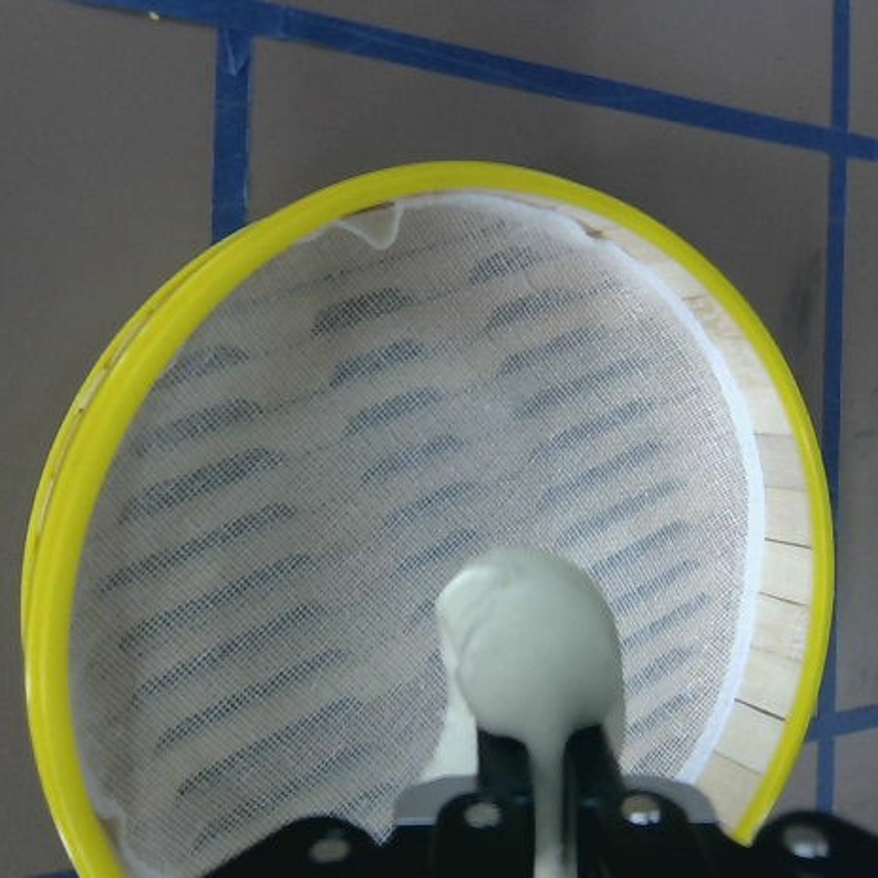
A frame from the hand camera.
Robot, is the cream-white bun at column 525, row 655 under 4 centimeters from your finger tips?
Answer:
Yes
